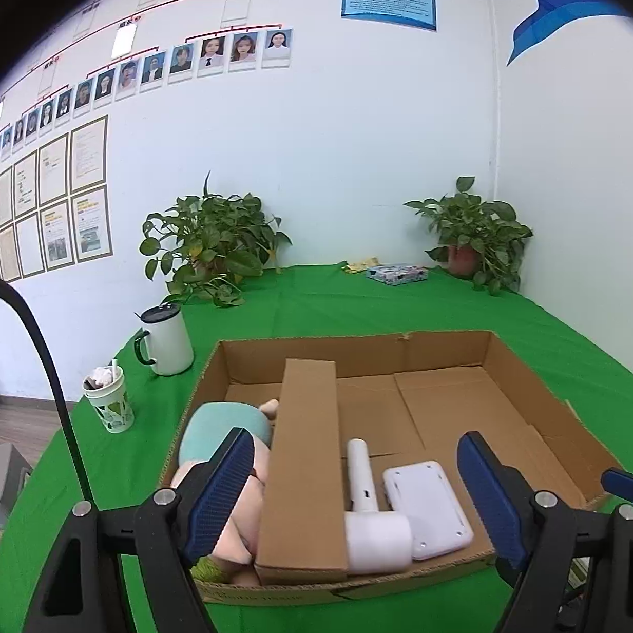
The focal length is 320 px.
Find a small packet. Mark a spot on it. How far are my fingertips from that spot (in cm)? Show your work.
Where the fingertips would meet: pixel (354, 428), depth ≈ 13.1 cm
Small packet: pixel (396, 274), depth ≈ 100.8 cm
Forward = object depth - fingertip depth = 100.8 - 13.1 = 87.7 cm
Right of the fingertips ≈ 13.6 cm
Down from the fingertips ≈ -27.1 cm
Total distance = √(forward² + right² + down²) = √(87.7² + 13.6² + (-27.1)²) = 92.8 cm
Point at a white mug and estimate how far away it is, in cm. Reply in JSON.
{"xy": [168, 341], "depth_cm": 47.7}
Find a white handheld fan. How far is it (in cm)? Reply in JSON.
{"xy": [370, 510], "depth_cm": 25.4}
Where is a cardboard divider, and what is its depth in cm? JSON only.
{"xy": [309, 454], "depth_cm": 26.0}
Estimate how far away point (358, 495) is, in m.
0.27
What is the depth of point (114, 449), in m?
0.33
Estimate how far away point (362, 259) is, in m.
1.24
